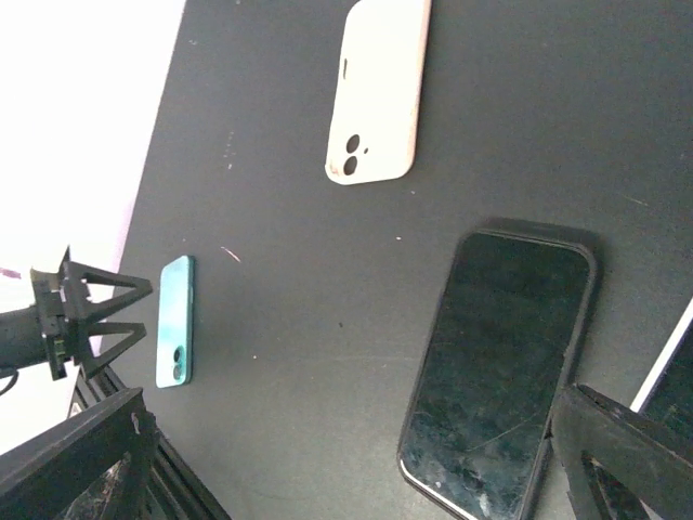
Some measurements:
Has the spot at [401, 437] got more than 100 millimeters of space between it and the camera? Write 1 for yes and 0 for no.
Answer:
1
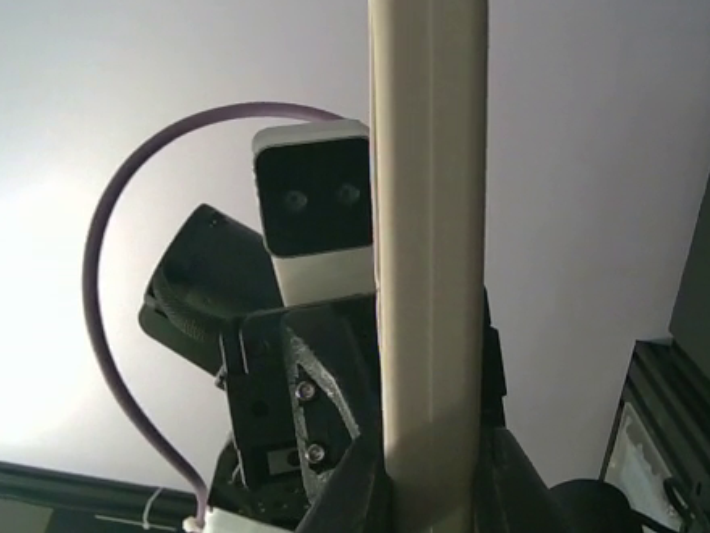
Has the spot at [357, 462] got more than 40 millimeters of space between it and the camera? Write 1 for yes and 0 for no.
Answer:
1
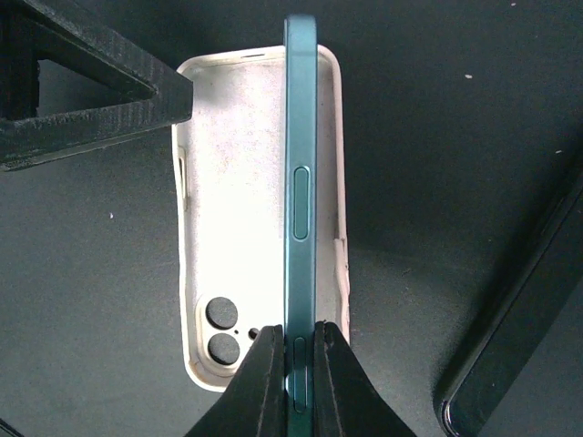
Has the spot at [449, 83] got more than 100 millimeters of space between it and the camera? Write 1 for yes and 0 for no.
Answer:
1
